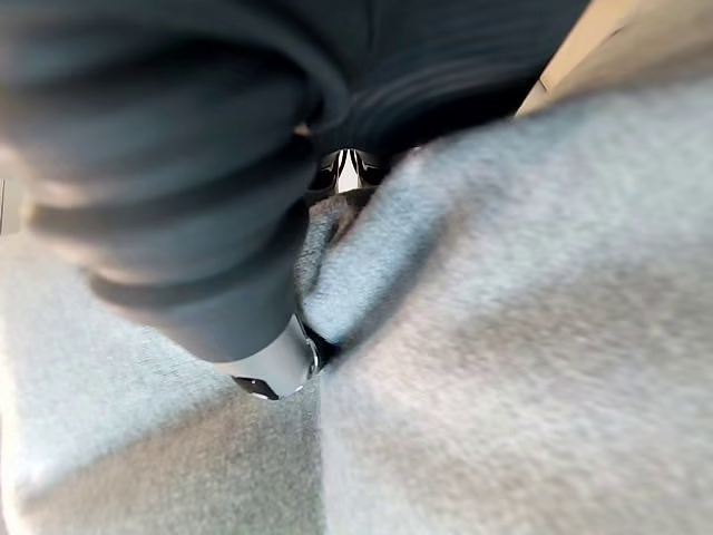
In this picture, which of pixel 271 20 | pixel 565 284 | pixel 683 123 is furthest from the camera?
pixel 565 284

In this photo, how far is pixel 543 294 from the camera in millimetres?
79

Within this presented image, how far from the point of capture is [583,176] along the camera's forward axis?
0.222 feet

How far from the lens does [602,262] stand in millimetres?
71

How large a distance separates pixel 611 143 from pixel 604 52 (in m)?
0.034

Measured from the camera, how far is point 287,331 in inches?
3.11

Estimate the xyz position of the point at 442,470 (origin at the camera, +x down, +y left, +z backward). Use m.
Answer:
(0.044, -0.022, -0.079)

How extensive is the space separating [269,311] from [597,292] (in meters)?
0.070

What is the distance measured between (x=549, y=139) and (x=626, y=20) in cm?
5.7

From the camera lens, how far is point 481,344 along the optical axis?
8.3cm

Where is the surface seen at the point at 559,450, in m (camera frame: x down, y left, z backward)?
(0.033, -0.041, -0.065)

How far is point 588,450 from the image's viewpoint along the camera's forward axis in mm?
62

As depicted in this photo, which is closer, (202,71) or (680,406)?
(202,71)

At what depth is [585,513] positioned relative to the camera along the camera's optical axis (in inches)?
2.41

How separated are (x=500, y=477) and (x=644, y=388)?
32mm

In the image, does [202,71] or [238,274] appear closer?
[202,71]

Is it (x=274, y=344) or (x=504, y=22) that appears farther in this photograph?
(x=274, y=344)

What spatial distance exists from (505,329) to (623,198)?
35 mm

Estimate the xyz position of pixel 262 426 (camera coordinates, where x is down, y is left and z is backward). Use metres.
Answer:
(0.041, 0.024, -0.095)

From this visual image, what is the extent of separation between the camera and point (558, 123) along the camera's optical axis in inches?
2.54

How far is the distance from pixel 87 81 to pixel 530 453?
0.298 feet

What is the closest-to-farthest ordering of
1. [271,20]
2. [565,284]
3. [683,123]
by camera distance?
1. [271,20]
2. [683,123]
3. [565,284]

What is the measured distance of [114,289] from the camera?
5.8 cm
